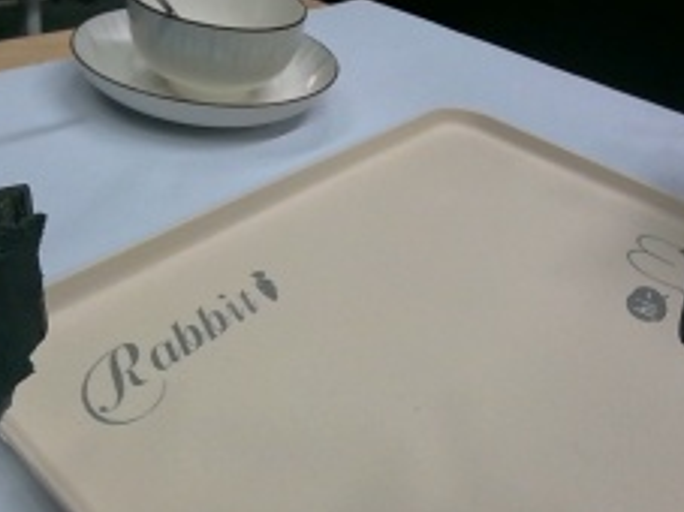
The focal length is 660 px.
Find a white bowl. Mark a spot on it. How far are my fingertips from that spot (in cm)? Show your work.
Where the fingertips would meet: at (357, 233), depth ~ 11.4 cm
White bowl: at (218, 46), depth ~ 38.0 cm
Forward = object depth - fingertip depth = 38.0 - 11.4 = 26.6 cm
Right of the fingertips ~ -5.8 cm
Down from the fingertips ~ -9.1 cm
Total distance = sqrt(forward**2 + right**2 + down**2) = sqrt(26.6**2 + (-5.8)**2 + (-9.1)**2) = 28.7 cm
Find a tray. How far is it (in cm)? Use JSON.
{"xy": [375, 365], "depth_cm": 26.3}
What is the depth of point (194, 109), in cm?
38.1
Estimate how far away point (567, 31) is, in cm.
111.3
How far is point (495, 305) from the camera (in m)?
0.308
